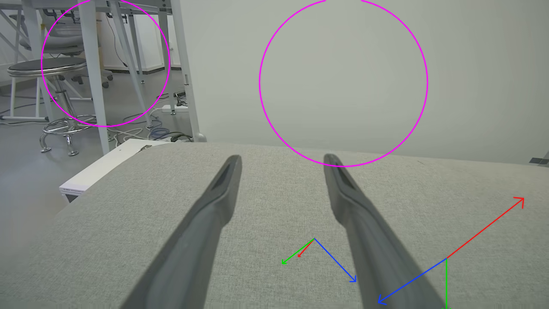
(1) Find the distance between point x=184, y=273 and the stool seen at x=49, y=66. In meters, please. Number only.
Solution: 1.407
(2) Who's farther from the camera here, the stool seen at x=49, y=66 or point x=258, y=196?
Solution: stool seen at x=49, y=66
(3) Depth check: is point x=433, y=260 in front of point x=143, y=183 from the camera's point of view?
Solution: yes
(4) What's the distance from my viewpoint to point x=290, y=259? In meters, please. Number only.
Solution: 0.238
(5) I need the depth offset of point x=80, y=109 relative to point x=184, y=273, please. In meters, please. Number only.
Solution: 1.641
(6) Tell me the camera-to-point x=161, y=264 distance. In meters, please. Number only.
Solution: 0.056
